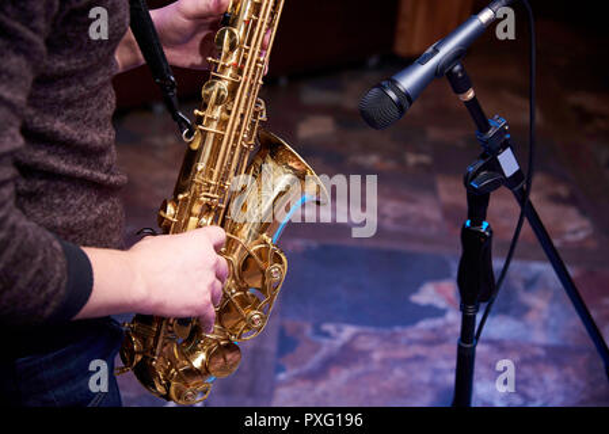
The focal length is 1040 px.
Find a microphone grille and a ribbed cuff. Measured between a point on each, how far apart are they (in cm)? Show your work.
Microphone grille: at (383, 105), depth ≈ 117.1 cm
Ribbed cuff: at (73, 284), depth ≈ 98.0 cm
Gap in the image plane ≈ 35.9 cm
Depth gap = 117.1 − 98.0 = 19.1 cm
Distance = √(gap in the image plane² + depth gap²) = √(35.9² + 19.1²) = 40.7 cm
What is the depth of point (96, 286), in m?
1.000
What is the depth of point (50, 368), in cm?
108.4
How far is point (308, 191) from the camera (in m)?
1.482
